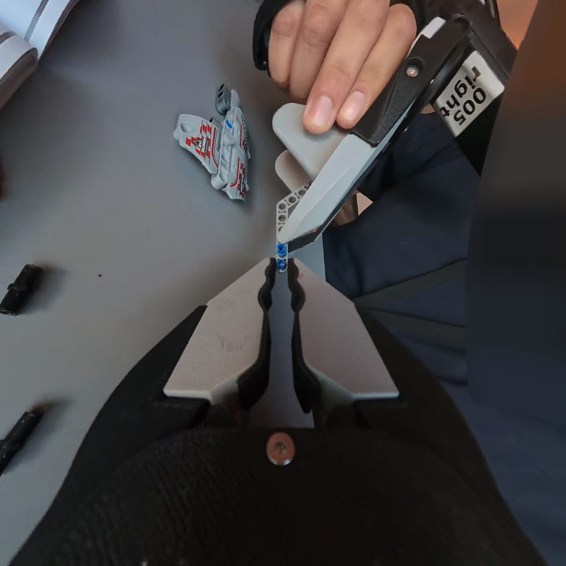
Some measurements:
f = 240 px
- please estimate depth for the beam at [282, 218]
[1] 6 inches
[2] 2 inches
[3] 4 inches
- [1]
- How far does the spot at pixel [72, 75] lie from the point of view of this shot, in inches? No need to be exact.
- 4 inches
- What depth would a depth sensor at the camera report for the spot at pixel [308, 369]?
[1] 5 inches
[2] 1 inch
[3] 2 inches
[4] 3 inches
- [4]
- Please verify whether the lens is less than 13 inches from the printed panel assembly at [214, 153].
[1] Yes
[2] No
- [1]
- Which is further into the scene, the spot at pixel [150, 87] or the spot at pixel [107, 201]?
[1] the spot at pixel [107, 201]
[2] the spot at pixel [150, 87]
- [2]
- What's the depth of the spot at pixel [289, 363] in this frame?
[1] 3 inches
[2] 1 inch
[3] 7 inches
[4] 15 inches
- [3]
